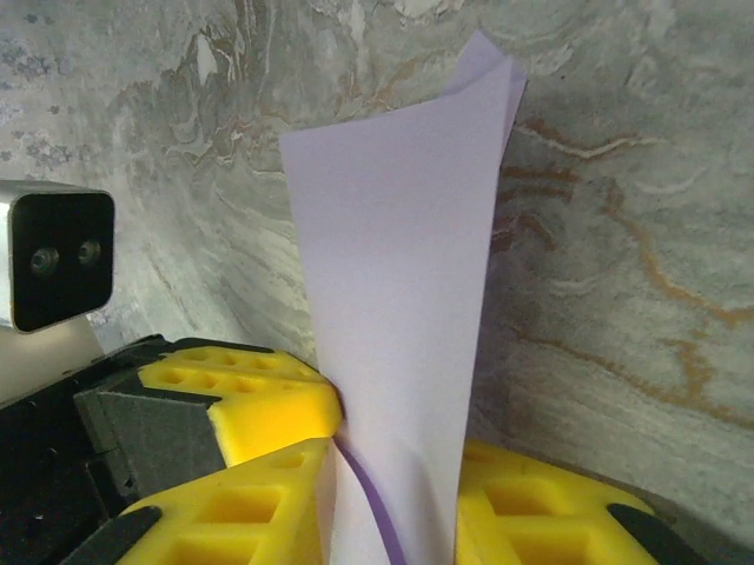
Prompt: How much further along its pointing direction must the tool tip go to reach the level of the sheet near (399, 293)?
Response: approx. 2.4 cm

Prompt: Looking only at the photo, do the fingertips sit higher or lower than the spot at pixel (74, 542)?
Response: higher

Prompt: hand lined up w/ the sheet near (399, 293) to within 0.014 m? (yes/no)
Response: no

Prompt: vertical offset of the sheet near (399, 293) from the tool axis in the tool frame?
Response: up 2.5 cm

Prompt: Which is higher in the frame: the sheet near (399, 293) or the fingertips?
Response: the sheet near (399, 293)

